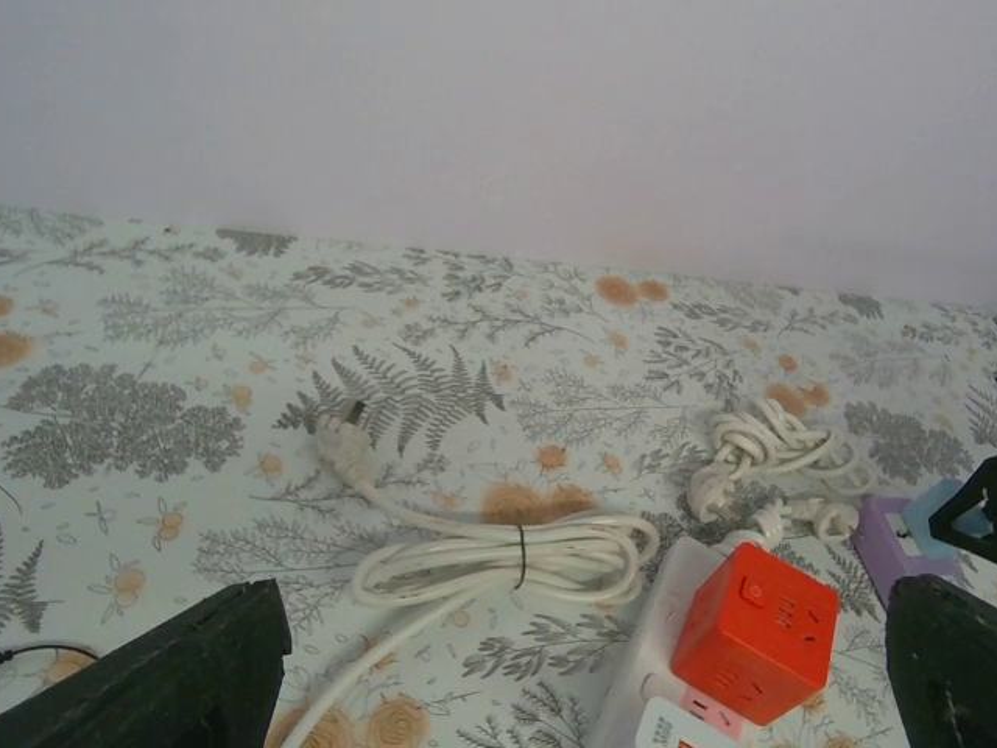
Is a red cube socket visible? yes
